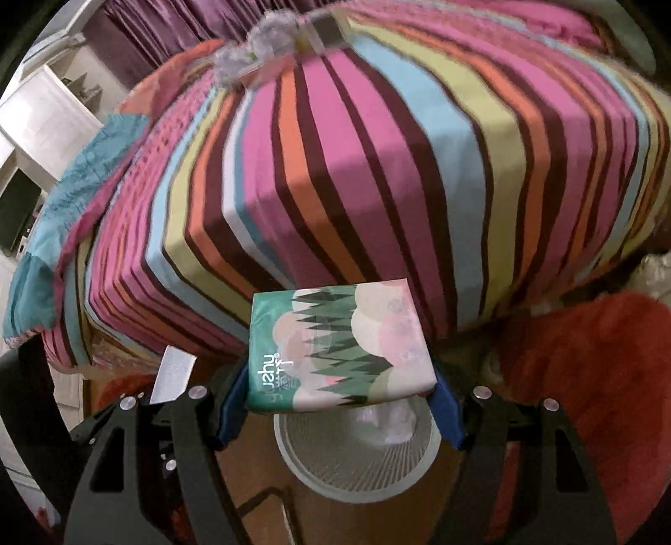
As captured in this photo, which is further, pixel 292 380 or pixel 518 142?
pixel 518 142

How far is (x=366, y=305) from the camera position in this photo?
0.342 ft

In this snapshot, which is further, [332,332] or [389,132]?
[389,132]

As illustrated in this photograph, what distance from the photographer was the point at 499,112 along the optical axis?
0.401ft

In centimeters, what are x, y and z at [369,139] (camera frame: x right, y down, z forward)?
(1.9, -8.7, 14.8)

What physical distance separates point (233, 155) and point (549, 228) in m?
0.295

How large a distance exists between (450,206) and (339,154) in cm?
8.3

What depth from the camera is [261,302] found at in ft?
0.357

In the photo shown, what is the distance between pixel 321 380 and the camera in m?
0.087

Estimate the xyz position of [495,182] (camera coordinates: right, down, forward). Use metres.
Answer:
(0.107, -0.063, 0.145)

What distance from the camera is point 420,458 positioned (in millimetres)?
272

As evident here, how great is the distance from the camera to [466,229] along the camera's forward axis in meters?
0.182

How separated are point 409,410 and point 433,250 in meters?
0.389

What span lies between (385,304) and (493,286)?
0.218 metres

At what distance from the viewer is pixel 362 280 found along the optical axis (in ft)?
0.741

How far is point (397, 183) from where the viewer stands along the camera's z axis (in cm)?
15.2

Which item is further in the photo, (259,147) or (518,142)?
(259,147)

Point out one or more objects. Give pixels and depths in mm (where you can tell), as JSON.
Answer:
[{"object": "shaggy red rug", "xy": [587, 377]}, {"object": "glossy plastic-wrapped tissue pack", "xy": [339, 348], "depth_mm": 94}, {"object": "round white mesh bin", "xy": [352, 461]}, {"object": "striped bed", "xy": [377, 176], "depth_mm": 151}]
